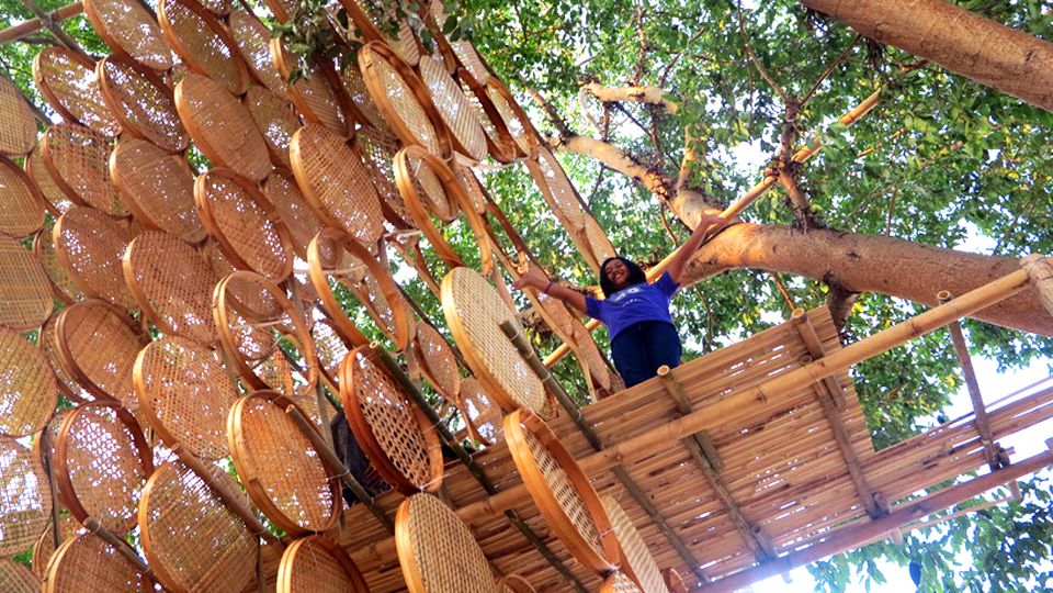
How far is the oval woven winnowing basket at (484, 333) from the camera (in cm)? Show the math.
Edges: (457, 266), (529, 410)
Actual size ≈ 37.6 cm
Size in the image = √((529 − 457)² + (410 − 266)²) = 161 px
Focal length ≈ 1160 px
Distance = focal length × actual size / size in the image = 1160 × 37.6 / 161 = 270.9 cm
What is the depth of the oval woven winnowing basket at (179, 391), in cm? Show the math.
Edges: (196, 342), (196, 454)
Actual size ≈ 29.6 cm
Size in the image = 454 − 342 = 112 px
Distance = focal length × actual size / size in the image = 1160 × 29.6 / 112 = 306.6 cm
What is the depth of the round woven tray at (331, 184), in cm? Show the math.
Edges: (301, 126), (372, 245)
Actual size ≈ 40.1 cm
Size in the image = √((372 − 301)² + (245 − 126)²) = 139 px
Distance = focal length × actual size / size in the image = 1160 × 40.1 / 139 = 334.6 cm
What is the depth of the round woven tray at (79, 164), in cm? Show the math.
Edges: (49, 127), (125, 216)
Actual size ≈ 39.8 cm
Size in the image = √((125 − 49)² + (216 − 127)²) = 117 px
Distance = focal length × actual size / size in the image = 1160 × 39.8 / 117 = 394.6 cm
